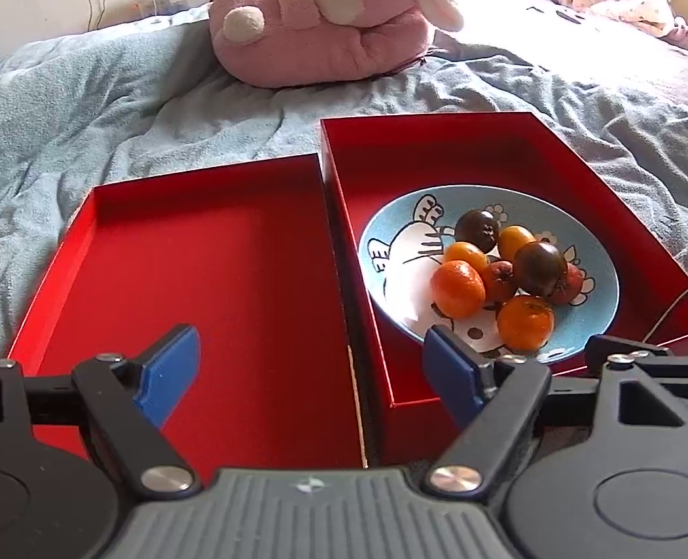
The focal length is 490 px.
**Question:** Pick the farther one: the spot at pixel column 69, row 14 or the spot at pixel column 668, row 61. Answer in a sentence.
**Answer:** Given the spot at pixel column 69, row 14 and the spot at pixel column 668, row 61, the farther one from the lens is the spot at pixel column 69, row 14.

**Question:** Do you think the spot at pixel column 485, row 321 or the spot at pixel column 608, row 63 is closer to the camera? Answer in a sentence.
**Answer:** In the depth comparison of the spot at pixel column 485, row 321 and the spot at pixel column 608, row 63, the closer one is the spot at pixel column 485, row 321.

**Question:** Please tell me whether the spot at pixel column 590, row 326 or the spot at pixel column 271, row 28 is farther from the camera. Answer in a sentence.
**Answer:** Between the spot at pixel column 590, row 326 and the spot at pixel column 271, row 28, the more distant from the lens is the spot at pixel column 271, row 28.

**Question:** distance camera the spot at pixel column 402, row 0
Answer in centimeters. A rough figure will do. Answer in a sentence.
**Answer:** The range from the camera to the spot at pixel column 402, row 0 is 67 cm.

